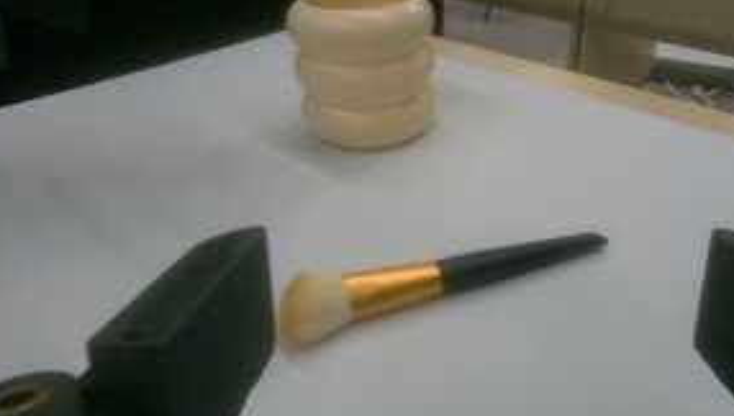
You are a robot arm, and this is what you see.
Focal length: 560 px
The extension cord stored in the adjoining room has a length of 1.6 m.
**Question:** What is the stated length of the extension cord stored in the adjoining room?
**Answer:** The extension cord is stated to be 1.6 m long.

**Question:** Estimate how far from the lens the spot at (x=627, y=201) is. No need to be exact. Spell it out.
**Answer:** Thirty-four centimetres

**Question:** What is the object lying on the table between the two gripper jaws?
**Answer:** A makeup brush

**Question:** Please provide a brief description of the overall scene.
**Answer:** A makeup brush with a black handle and a gold-coloured band lies on a pale tabletop between two dark gripper jaws. Behind it stands a cream-coloured container shaped like stacked rings. The background beyond the table is partly dark, with some floor and furniture visible at the upper right.

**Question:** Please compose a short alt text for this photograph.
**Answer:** A makeup brush and a cream ringed container on a pale table, seen between dark gripper jaws.

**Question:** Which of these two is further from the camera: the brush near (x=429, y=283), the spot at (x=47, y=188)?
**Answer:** The spot at (x=47, y=188)

